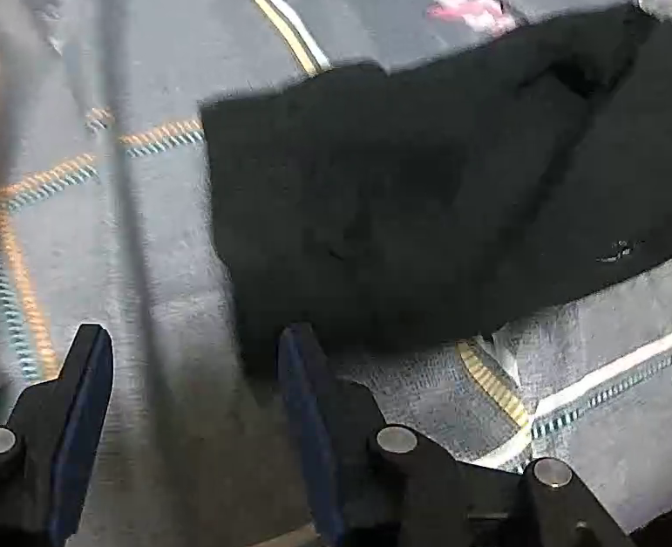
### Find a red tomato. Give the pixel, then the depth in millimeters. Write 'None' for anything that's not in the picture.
None

